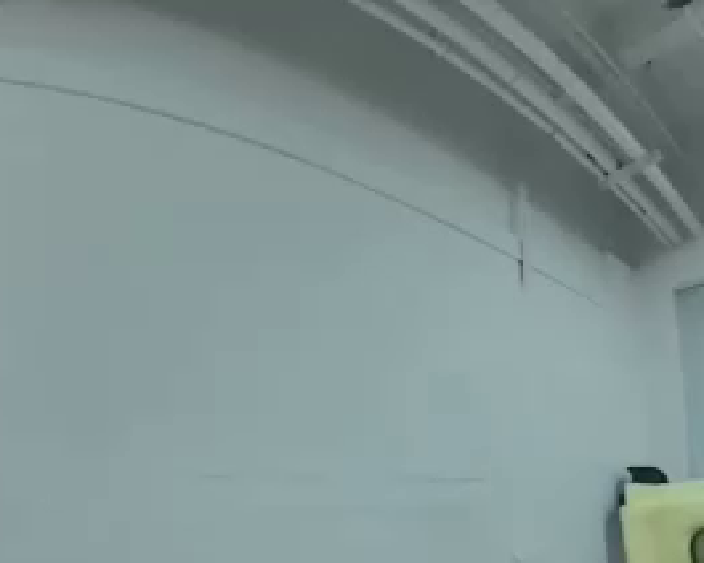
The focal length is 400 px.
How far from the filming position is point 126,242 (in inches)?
47.13

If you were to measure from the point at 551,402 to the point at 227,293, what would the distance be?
1537 mm

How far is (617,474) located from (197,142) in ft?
8.66

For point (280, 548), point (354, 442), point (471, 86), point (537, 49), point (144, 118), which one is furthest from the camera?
point (471, 86)

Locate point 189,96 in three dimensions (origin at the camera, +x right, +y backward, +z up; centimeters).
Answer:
(-58.2, -148.4, 66.4)

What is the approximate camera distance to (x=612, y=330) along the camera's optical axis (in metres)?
2.31

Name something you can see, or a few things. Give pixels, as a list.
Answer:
- cloth (686,551)

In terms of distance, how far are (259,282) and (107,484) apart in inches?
28.24

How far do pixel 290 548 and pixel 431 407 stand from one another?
2.334 ft

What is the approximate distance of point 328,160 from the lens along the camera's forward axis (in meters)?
1.66

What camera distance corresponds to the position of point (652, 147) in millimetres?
2829

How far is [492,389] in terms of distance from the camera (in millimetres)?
1604

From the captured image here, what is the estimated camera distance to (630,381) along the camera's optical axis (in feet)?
7.33

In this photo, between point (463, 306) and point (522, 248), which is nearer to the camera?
point (463, 306)

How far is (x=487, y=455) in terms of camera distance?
1.45 metres

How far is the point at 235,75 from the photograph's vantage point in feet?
5.30

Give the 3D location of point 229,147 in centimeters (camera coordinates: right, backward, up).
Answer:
(-42.6, -148.0, 46.9)
